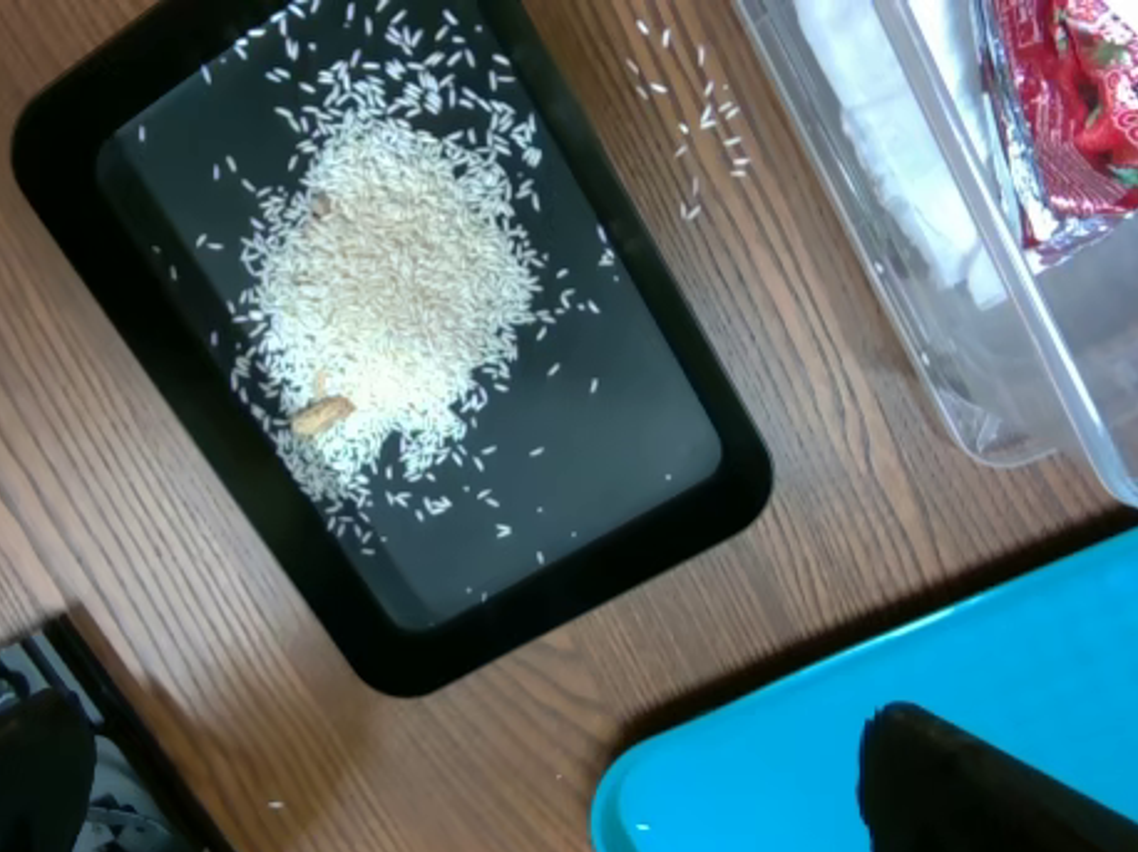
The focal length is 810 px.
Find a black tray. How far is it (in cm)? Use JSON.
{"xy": [679, 498], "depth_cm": 34.8}
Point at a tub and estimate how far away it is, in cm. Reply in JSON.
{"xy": [1074, 373], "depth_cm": 23.1}
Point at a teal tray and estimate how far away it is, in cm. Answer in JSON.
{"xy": [773, 771], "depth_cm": 37.5}
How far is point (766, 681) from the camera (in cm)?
36.9
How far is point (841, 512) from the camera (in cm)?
34.7
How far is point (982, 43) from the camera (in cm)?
26.8
